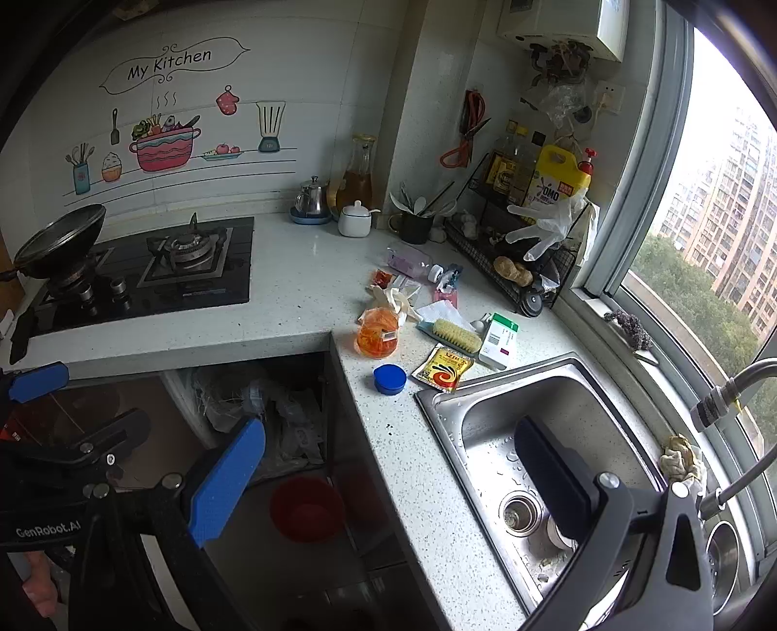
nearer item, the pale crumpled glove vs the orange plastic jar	The orange plastic jar.
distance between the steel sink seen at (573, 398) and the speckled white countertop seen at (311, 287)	59 centimeters.
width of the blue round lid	5 centimeters.
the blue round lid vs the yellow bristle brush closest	The blue round lid.
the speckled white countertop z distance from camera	56 centimeters.
